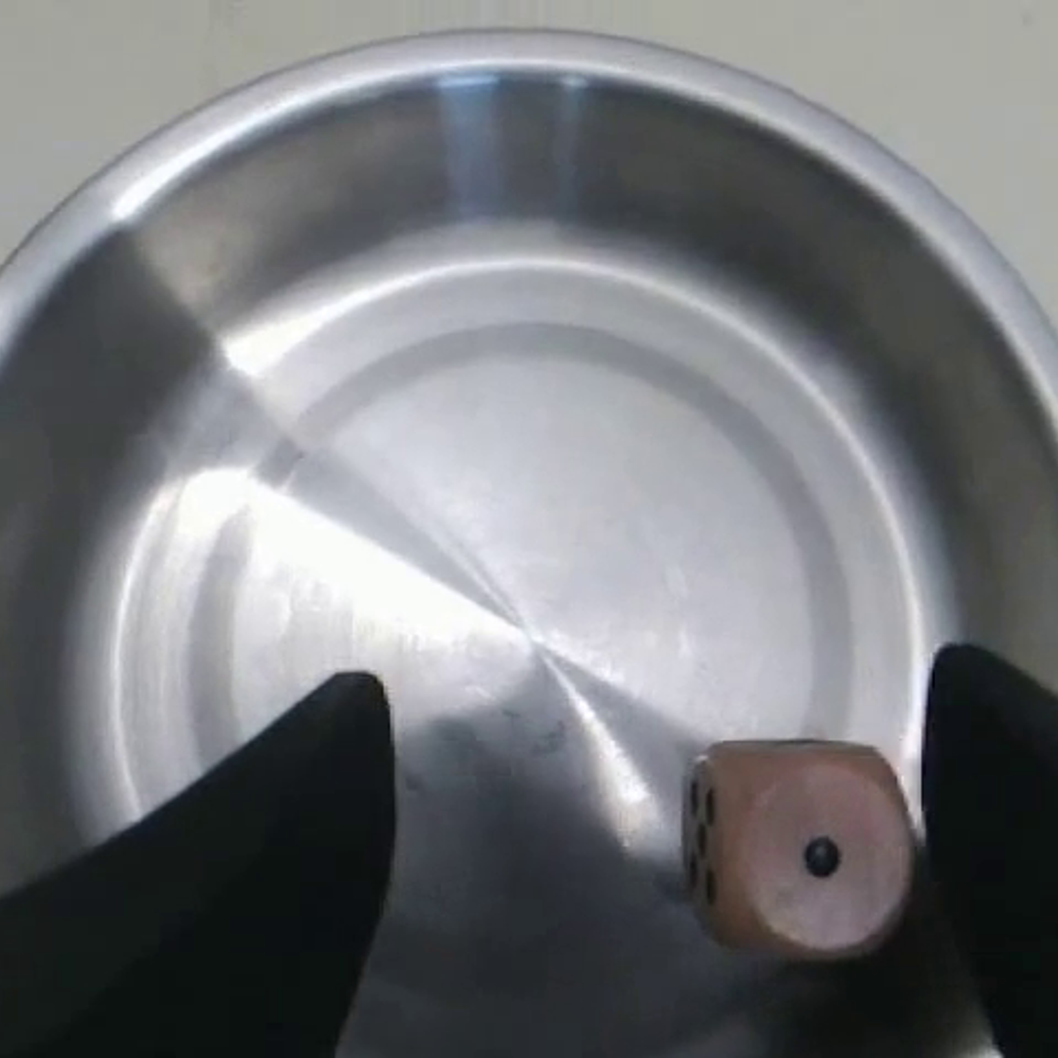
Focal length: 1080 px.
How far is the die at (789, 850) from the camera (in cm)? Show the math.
Physical size ≈ 3.7 cm
Edges: (684, 850), (913, 850)
Apparent size = 913 - 684 = 229 px
Depth = focal length × physical size / apparent size = 1080 × 3.7 / 229 = 17.4 cm
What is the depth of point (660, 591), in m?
0.202
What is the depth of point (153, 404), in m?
0.194
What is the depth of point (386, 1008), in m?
0.181
